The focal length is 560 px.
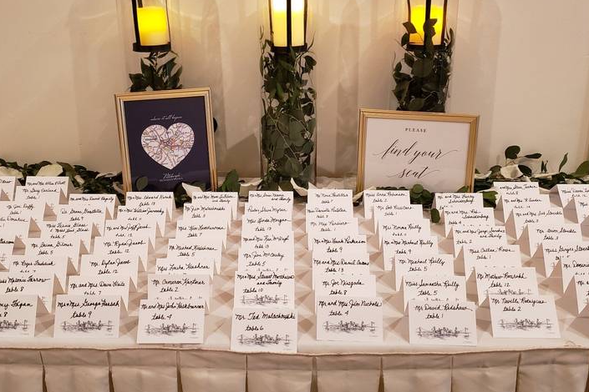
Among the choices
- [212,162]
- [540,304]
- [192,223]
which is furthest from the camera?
[212,162]

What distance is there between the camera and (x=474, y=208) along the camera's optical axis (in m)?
1.22

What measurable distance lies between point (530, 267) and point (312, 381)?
0.46 m

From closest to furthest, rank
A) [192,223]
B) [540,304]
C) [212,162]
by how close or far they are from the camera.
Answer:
[540,304] < [192,223] < [212,162]

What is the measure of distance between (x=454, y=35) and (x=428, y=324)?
72 centimetres

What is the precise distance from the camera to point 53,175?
1419 millimetres

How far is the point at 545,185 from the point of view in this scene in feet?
4.55

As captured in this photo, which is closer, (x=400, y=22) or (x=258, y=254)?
(x=258, y=254)

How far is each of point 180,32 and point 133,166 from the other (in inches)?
13.6

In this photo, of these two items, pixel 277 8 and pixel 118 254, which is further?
pixel 277 8

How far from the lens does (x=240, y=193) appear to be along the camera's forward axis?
4.57 feet

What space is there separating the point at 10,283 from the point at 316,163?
756mm

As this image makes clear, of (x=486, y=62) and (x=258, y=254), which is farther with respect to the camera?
(x=486, y=62)

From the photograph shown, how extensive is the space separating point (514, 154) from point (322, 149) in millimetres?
501

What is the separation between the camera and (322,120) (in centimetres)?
147

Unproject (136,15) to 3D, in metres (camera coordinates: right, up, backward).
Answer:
(-0.35, 0.41, -1.27)

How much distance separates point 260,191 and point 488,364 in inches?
23.7

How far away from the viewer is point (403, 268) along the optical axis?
1000 mm

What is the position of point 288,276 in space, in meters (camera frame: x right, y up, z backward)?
(-0.01, -0.14, -0.98)

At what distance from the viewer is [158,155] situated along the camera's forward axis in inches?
52.6

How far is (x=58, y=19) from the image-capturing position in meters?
1.38

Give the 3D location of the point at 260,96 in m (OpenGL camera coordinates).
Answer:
(-0.09, 0.26, -1.45)

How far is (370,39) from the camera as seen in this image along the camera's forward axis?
1.39 metres
